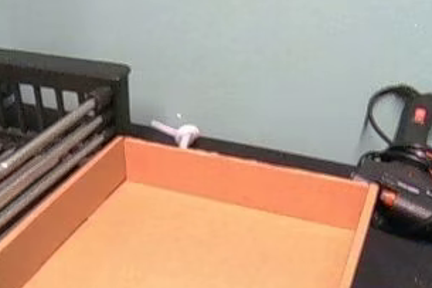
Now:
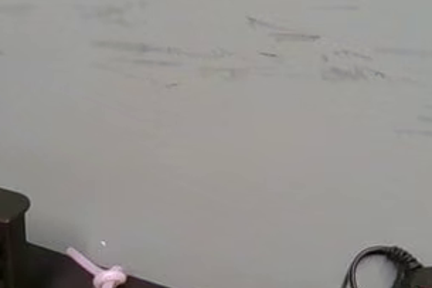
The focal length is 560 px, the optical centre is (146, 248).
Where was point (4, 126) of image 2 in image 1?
[100, 28]
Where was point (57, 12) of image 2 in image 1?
out of view
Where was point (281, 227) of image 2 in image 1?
[315, 81]
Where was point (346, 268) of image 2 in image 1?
[366, 108]
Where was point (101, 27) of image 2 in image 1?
out of view
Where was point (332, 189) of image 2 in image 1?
[351, 44]
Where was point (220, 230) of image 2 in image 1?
[268, 90]
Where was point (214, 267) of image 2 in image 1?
[265, 121]
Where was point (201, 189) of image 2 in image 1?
[253, 58]
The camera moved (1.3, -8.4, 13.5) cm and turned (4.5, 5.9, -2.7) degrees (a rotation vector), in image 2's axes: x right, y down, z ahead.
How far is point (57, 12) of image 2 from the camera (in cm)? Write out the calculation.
Same point in image 1: out of view, so can't triangulate
Depth ≈ 34.9 cm
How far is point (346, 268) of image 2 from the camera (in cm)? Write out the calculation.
Same point in image 1: (366, 108)
Lens distortion: small
Without the rotation = (366, 108) rotated by (-4.5, -5.9, 2.7) degrees = (304, 166)
Shift in y = 166 - 268 = -102 px
Pixels from centre = 166 - 248 = -82 px
Depth = (focal length · move down - pixels from centre · move ahead) / shift = (560 · (-8.4) - (-82) · 13.5) / (-102) = (-4704 - (-1107)) / (-102) = -3597 / (-102) = 35.3 cm
